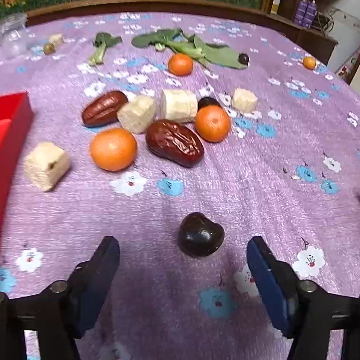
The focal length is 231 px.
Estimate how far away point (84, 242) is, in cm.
13.7
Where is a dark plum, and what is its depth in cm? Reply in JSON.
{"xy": [200, 234], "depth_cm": 13.1}
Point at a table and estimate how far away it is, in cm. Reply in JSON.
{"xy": [297, 136], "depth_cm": 24.3}
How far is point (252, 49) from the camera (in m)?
0.44
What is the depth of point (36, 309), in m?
0.06
